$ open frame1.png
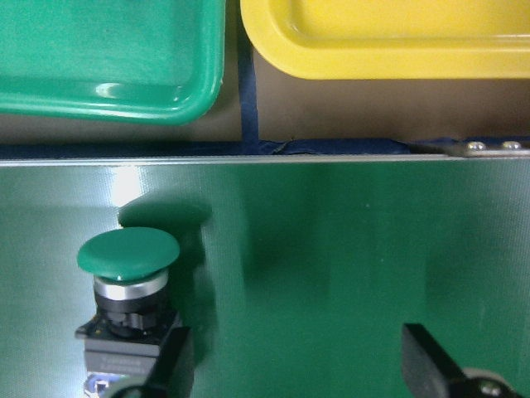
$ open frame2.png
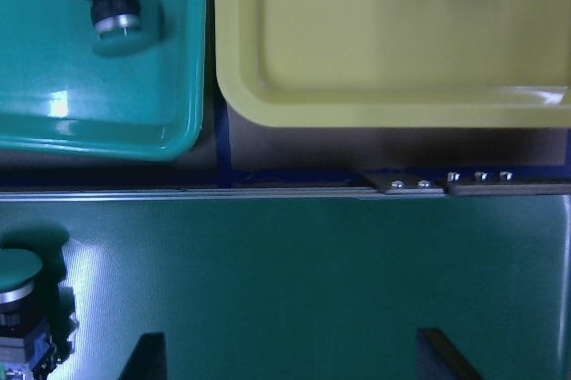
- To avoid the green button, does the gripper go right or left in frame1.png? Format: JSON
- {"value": "right"}
